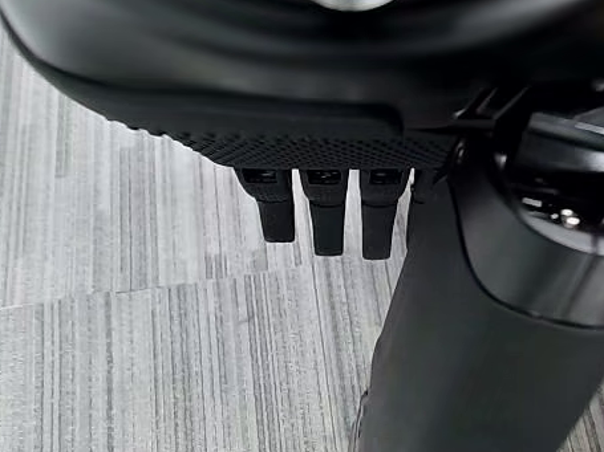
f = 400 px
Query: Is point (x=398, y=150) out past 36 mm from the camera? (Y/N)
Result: Y
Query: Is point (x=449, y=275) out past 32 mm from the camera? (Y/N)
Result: Y
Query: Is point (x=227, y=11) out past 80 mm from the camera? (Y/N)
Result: N
